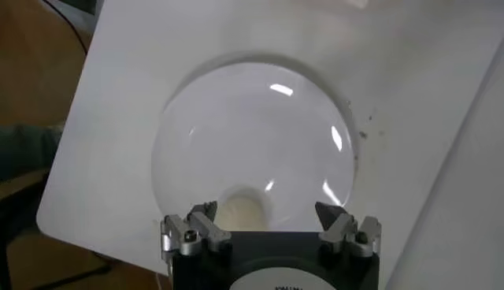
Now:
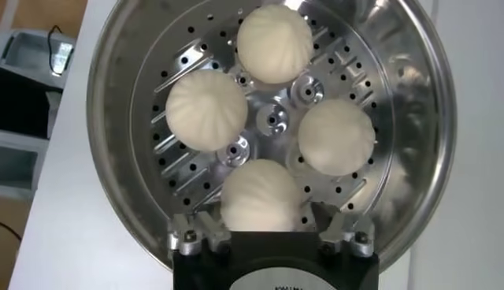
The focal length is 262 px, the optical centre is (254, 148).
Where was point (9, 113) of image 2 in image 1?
out of view
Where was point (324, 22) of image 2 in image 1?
out of view
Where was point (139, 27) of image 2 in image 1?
out of view
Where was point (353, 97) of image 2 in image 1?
out of view
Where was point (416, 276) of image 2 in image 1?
[479, 108]
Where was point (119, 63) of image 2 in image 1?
out of view
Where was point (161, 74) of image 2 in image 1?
out of view
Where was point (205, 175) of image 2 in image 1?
out of view
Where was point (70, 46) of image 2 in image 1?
out of view
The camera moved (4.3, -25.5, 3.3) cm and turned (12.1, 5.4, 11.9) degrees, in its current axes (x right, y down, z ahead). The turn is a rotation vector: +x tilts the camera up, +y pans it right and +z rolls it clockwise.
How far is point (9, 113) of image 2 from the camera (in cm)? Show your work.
In image 1: out of view, so can't triangulate
Depth ≈ 74.7 cm
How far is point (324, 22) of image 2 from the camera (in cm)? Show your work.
In image 1: out of view, so can't triangulate
Depth ≈ 28.9 cm
